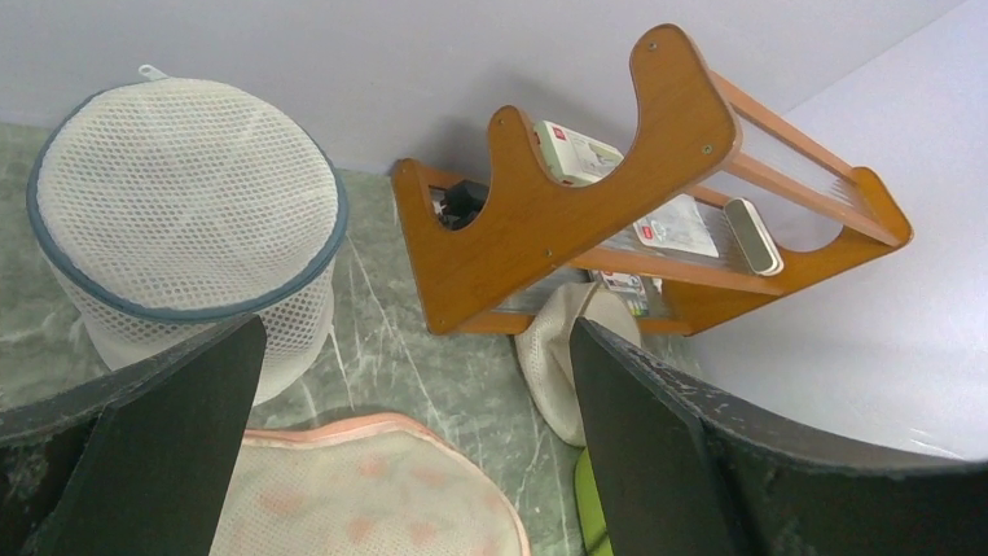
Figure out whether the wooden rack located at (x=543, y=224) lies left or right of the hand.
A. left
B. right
B

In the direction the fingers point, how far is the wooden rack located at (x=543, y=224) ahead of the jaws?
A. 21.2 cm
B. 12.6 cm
A

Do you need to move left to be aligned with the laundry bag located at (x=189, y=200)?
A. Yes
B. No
A

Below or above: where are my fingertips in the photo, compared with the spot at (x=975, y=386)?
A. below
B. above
B

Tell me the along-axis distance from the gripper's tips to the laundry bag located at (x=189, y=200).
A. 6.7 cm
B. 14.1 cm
B

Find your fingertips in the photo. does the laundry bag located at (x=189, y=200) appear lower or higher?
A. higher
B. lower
A

